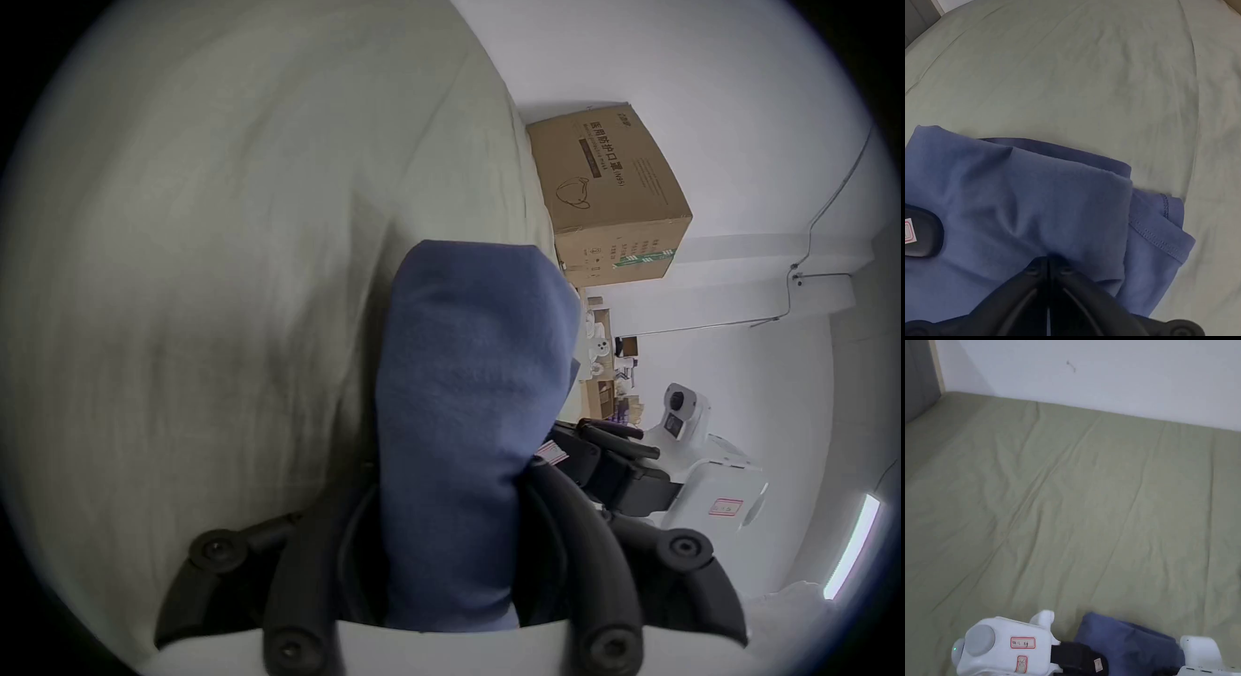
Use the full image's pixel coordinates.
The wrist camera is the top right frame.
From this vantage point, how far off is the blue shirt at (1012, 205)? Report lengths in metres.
The blue shirt at (1012, 205) is at a depth of 0.122 metres.

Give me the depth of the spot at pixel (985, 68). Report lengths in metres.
The spot at pixel (985, 68) has a depth from the camera of 0.235 metres.

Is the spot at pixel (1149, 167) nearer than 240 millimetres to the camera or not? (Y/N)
Y

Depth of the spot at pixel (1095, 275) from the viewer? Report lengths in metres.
The depth of the spot at pixel (1095, 275) is 0.099 metres.

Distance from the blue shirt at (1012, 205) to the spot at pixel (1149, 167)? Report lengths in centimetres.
Between the spot at pixel (1149, 167) and the blue shirt at (1012, 205), the distance is 10.7 centimetres.

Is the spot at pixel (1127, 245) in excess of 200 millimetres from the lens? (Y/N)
N

